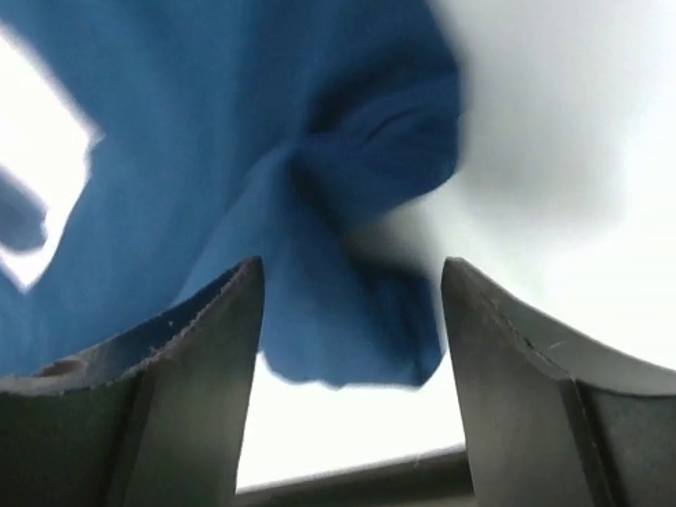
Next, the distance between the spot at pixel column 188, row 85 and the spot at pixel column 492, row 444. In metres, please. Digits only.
0.154
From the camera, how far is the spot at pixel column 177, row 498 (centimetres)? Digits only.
8.6
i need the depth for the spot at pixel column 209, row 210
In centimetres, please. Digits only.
21.7
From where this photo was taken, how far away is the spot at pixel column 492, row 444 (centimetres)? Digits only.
9.9
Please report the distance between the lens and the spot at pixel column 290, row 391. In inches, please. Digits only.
11.3
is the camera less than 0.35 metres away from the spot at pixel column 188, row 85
yep
